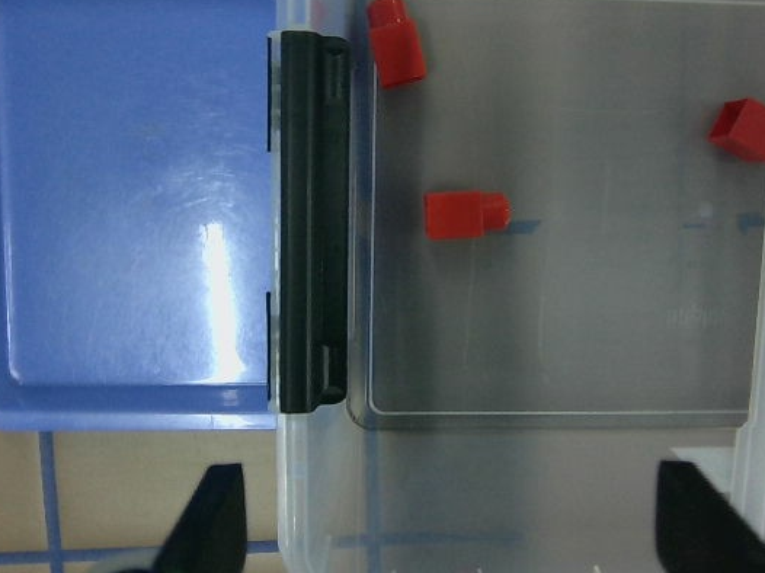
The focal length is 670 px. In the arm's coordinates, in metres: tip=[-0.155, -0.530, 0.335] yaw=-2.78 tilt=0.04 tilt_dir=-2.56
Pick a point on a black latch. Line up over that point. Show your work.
Black latch: pixel (316, 60)
Going straight down, the gripper lands at: (399, 262)
Offset right in the picture ≈ -0.043 m
Offset up in the picture ≈ 0.120 m
Picture right, in the arm's axes = (cos(yaw), sin(yaw)) = (cos(-2.78), sin(-2.78)) = (-0.935, -0.354)
Picture up, in the arm's axes = (-sin(yaw), cos(yaw)) = (0.354, -0.935)
Move = offset right × picture right + offset up × picture up = -0.043 × (-0.935, -0.354) + 0.120 × (0.354, -0.935) = (0.083, -0.097) m
Target = tip + move = (-0.155, -0.530) + (0.083, -0.097) = (-0.072, -0.627) m
Distance to move = √(0.083² + (-0.097)²) = 0.128 m
Lined up before the move (within 0.02 m)? 0.128 ≥ 0.02, so no
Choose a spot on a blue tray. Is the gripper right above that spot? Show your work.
Blue tray: pixel (105, 159)
Going straight down, the gripper lands at: (399, 262)
Offset right in the picture ≈ -0.207 m
Offset up in the picture ≈ 0.076 m
Picture right, in the arm's axes = (cos(yaw), sin(yaw)) = (cos(-2.78), sin(-2.78)) = (-0.935, -0.354)
Picture up, in the arm's axes = (-sin(yaw), cos(yaw)) = (0.354, -0.935)
Move = offset right × picture right + offset up × picture up = -0.207 × (-0.935, -0.354) + 0.076 × (0.354, -0.935) = (0.220, 0.002) m
Target = tip + move = (-0.155, -0.530) + (0.220, 0.002) = (0.065, -0.528) m
Distance to move = √(0.220² + 0.002²) = 0.220 m
Lined up (within 0.02 m)? 0.220 ≥ 0.02, so no
